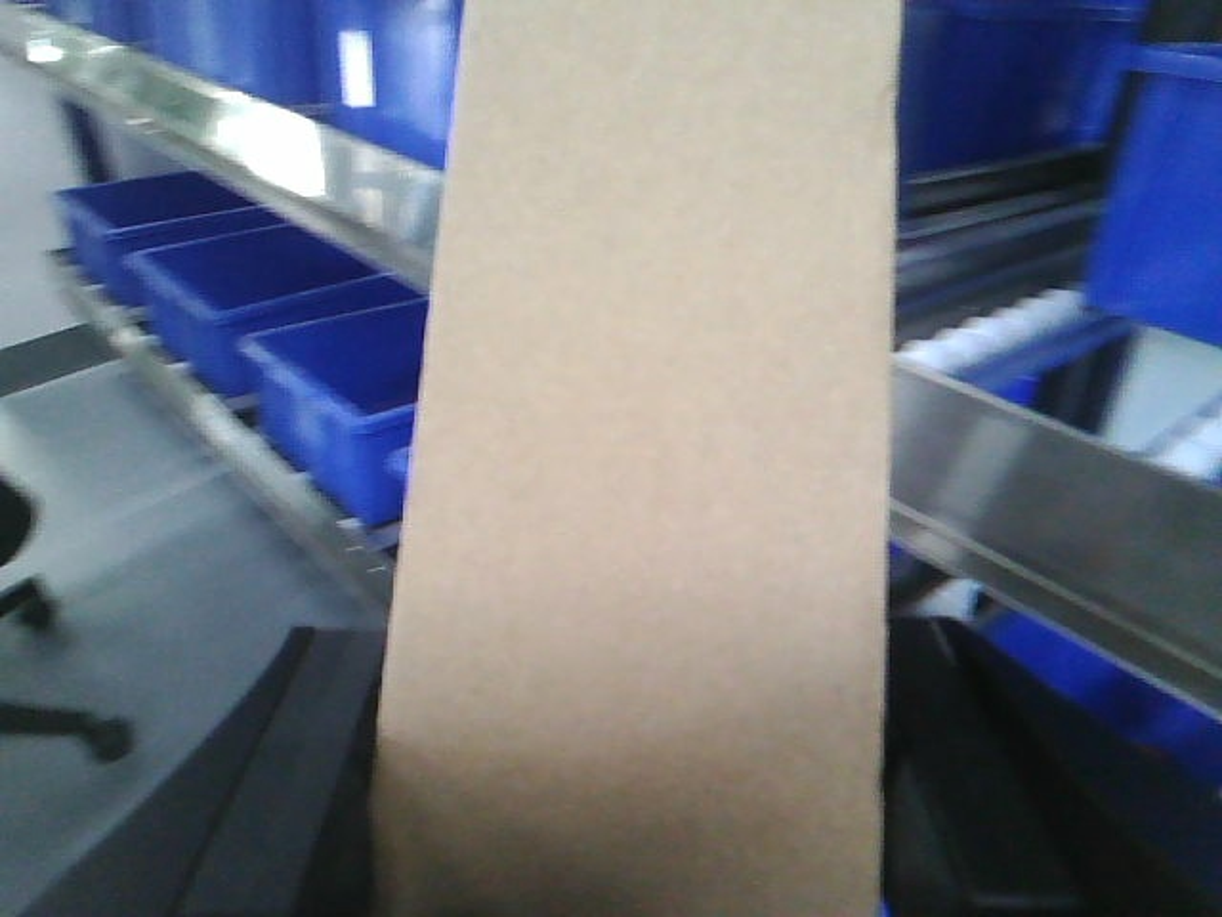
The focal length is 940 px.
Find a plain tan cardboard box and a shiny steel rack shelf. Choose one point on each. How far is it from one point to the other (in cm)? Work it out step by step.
Plain tan cardboard box: at (650, 440), depth ≈ 9.2 cm
Shiny steel rack shelf: at (1070, 507), depth ≈ 45.4 cm
Gap in the image plane ≈ 21.9 cm
Depth gap = 45.4 - 9.2 = 36.2 cm
Straight-line distance = sqrt(gap in the image plane^2 + depth gap^2) = sqrt(21.9^2 + 36.2^2) = 42.3 cm
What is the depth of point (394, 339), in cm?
149.2
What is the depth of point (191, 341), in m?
1.52
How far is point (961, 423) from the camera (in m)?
0.48
